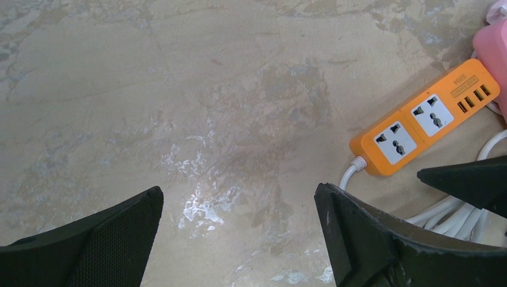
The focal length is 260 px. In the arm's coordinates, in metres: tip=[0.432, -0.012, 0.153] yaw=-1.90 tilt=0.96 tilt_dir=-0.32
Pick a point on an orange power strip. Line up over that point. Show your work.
Orange power strip: pixel (390, 143)
Going straight down, the gripper lands at: (249, 182)
Gap right in the picture: about 0.143 m
Gap up in the picture: about 0.040 m
Picture right, in the arm's axes = (cos(yaw), sin(yaw)) = (cos(-1.90), sin(-1.90)) = (-0.323, -0.946)
Picture up, in the arm's axes = (-sin(yaw), cos(yaw)) = (0.946, -0.323)
Move = gap right * picture right + gap up * picture up = 0.143 * (-0.323, -0.946) + 0.040 * (0.946, -0.323) = (-0.008, -0.148) m
Target = tip + move = (0.432, -0.012) + (-0.008, -0.148) = (0.424, -0.160) m
Distance to move = sqrt((-0.008)^2 + (-0.148)^2) = 0.148 m
Lined up before the move (within 0.02 m)? 0.148 >= 0.02, so no
